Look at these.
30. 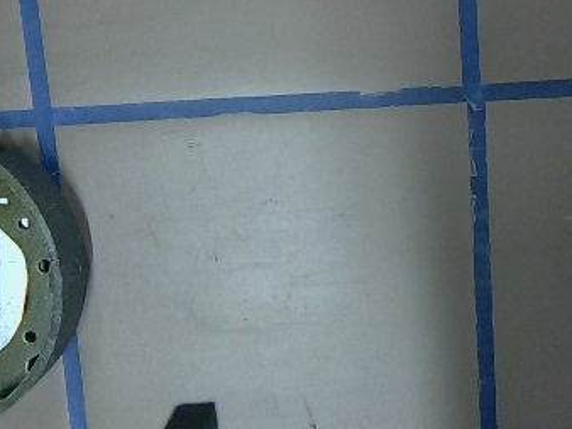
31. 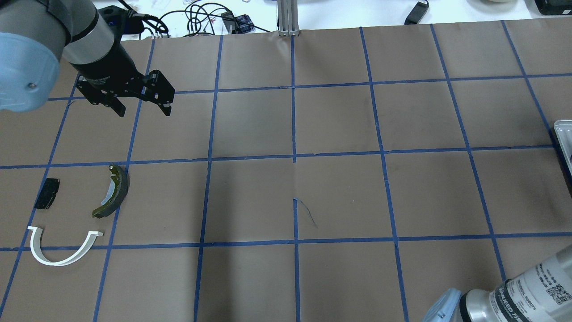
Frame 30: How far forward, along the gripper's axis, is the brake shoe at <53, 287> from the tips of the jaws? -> about 0.264m
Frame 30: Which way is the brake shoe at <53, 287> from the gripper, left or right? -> left
